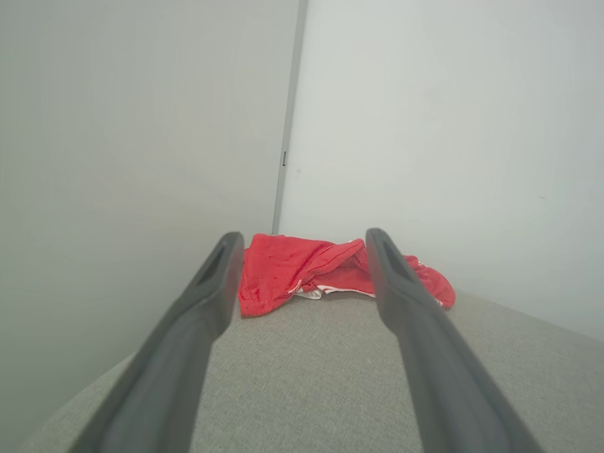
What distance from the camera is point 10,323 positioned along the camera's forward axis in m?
0.355

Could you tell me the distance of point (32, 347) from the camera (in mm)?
384

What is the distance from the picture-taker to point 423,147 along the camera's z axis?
622 mm

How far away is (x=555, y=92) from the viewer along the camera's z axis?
48.8 centimetres

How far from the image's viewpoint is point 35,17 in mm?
297

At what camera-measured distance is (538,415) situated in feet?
0.910

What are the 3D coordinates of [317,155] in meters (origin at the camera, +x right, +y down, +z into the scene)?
(0.038, -0.174, 0.755)

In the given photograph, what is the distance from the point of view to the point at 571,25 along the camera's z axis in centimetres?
45.2

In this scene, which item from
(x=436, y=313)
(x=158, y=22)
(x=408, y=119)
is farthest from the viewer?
(x=408, y=119)

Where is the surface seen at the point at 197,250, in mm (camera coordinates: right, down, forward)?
(-197, 45, 604)

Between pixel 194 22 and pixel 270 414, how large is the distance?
1.682 ft

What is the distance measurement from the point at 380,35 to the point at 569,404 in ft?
2.179

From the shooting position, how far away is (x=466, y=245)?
0.627 m

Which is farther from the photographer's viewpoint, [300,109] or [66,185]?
[300,109]

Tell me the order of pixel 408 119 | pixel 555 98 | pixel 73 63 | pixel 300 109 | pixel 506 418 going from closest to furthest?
pixel 506 418 < pixel 73 63 < pixel 555 98 < pixel 408 119 < pixel 300 109

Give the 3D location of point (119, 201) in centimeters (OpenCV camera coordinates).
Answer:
(-24.8, -3.5, 43.3)

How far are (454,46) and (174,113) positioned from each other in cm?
51.0

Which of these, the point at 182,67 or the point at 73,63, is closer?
the point at 73,63

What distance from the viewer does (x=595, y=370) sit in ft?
1.113

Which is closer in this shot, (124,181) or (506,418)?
(506,418)

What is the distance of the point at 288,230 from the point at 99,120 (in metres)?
0.544

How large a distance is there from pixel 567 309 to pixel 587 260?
106 millimetres

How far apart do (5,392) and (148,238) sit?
0.800 feet
